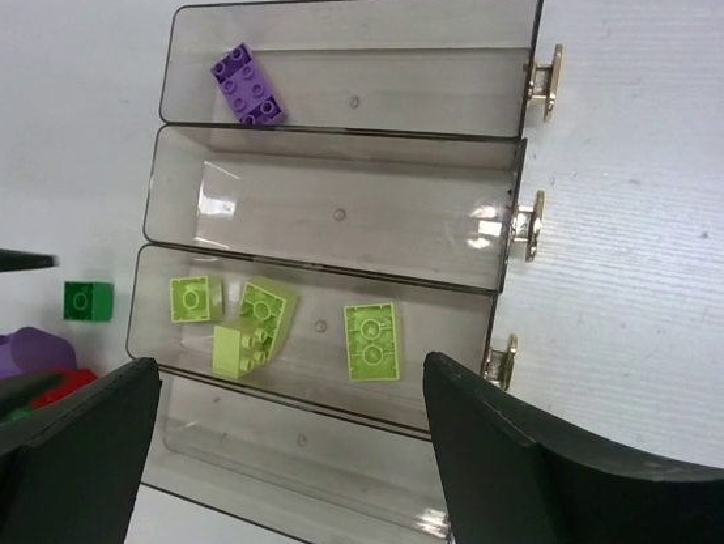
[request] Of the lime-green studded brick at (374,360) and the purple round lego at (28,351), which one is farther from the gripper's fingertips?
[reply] the purple round lego
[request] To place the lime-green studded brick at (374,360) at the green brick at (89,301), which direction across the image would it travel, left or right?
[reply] left
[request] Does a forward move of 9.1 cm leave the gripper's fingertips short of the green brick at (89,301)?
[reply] yes
